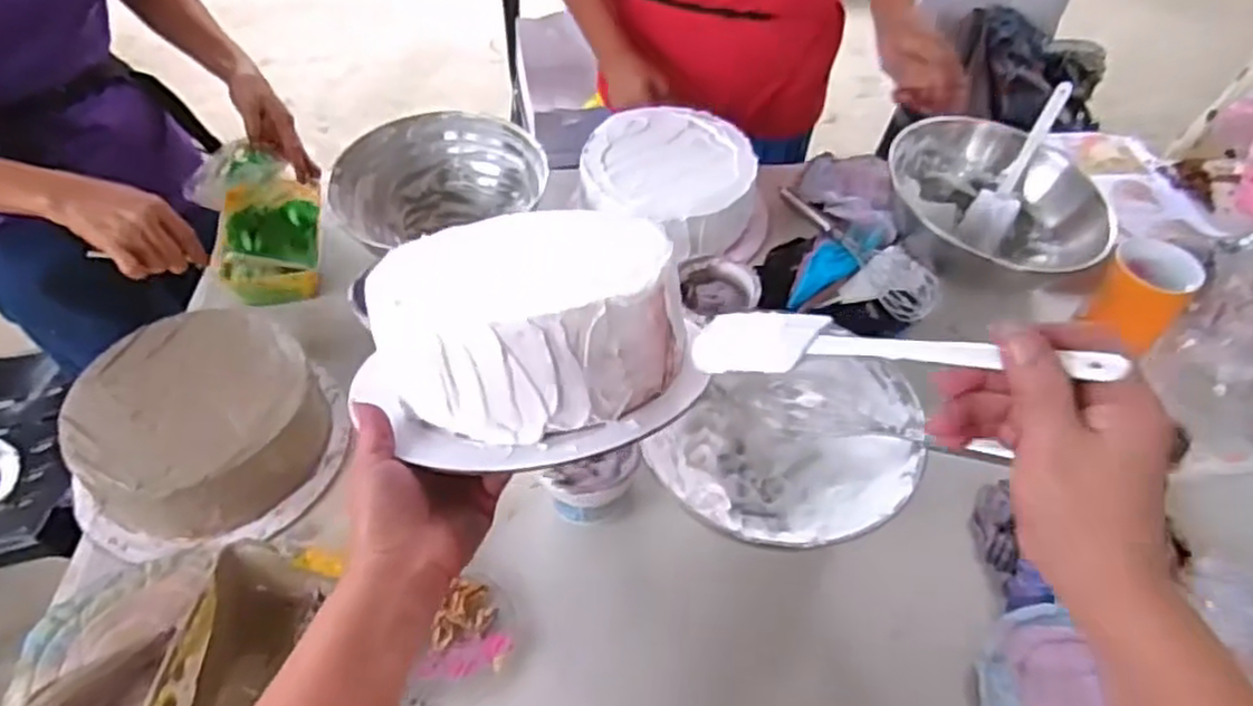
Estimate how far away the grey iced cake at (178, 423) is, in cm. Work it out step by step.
Endpoints: (57, 424), (330, 424)
Physical size ~ 24.9 cm
Apparent size = 330 - 57 = 273 px
Focal length ~ 770 px
Depth = focal length * physical size / apparent size = 770 * 24.9 / 273 = 70.2 cm
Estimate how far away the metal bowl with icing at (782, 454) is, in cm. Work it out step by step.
Endpoints: (644, 460), (923, 412)
Physical size ~ 25.3 cm
Apparent size = sqrt((923 - 644)**2 + (460 - 412)**2) = 283 px
Depth = focal length * physical size / apparent size = 770 * 25.3 / 283 = 68.8 cm
